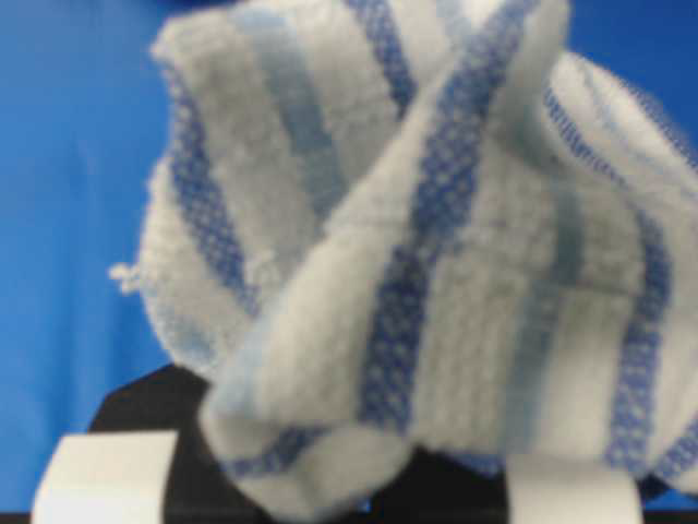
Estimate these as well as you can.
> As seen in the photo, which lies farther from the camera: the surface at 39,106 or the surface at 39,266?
surface at 39,106
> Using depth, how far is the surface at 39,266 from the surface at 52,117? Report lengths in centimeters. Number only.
12.5
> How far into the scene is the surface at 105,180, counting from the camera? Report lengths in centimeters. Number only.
43.5
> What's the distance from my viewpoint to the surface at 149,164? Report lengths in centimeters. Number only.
44.1
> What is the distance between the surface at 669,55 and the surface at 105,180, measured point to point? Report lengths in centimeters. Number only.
38.2
